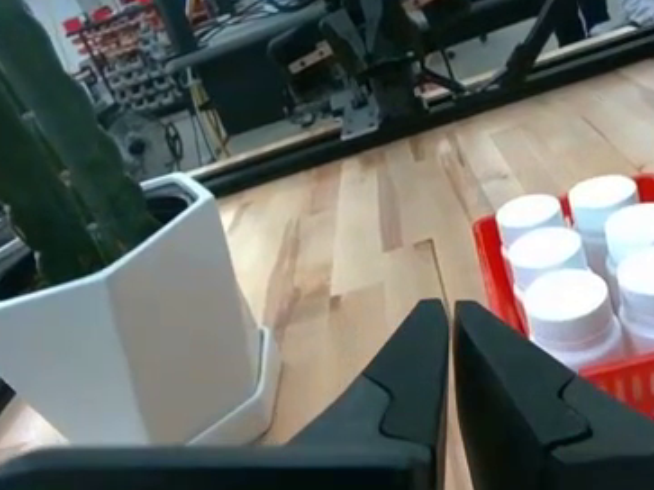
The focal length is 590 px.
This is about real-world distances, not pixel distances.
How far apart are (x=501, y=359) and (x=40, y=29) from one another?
308mm

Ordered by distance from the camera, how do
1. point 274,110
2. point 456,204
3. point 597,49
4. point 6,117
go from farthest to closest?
1. point 274,110
2. point 597,49
3. point 456,204
4. point 6,117

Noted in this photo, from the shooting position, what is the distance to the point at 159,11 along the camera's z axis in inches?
40.26

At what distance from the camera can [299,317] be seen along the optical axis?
467 mm

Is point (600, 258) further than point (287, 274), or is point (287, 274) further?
point (287, 274)

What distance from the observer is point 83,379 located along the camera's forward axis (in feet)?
1.025

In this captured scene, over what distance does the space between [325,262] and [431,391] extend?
460mm

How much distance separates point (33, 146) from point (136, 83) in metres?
3.166

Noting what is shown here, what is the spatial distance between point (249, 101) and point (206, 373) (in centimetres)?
86.0

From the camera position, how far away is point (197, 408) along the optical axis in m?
0.336

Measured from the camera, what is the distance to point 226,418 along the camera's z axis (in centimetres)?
34.7

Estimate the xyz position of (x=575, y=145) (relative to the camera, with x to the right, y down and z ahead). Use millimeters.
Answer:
(246, -99, 548)

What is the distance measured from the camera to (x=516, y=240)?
1.003 feet

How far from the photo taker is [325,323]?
0.446m

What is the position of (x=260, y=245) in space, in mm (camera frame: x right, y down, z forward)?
(-67, 0, 615)

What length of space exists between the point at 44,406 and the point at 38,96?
0.161 metres

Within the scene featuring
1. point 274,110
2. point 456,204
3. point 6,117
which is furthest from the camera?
point 274,110

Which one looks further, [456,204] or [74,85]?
[456,204]

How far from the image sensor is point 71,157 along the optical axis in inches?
12.03

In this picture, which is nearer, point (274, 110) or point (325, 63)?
point (325, 63)

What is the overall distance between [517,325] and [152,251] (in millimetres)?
194

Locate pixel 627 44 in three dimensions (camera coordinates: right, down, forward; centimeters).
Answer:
(38.0, -25.4, 68.8)

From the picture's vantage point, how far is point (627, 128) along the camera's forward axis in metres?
0.537
